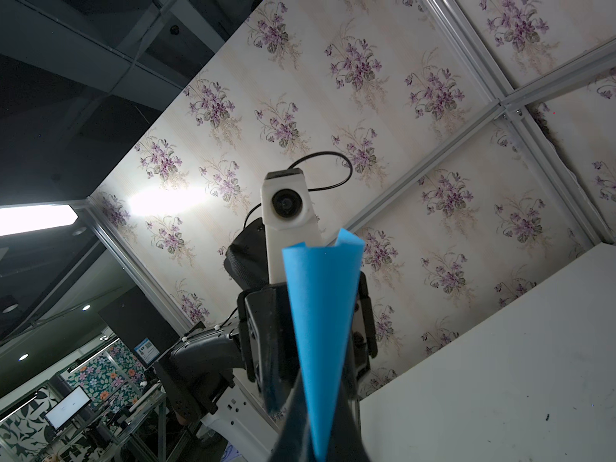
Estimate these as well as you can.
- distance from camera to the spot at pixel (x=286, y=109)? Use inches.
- about 26.7 inches
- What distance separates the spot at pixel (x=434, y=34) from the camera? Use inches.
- about 23.6 inches
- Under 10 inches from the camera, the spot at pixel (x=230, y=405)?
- no
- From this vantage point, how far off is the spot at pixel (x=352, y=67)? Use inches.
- about 25.2 inches
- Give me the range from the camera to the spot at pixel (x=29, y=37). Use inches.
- about 63.2 inches
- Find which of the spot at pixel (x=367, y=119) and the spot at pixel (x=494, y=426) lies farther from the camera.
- the spot at pixel (x=367, y=119)
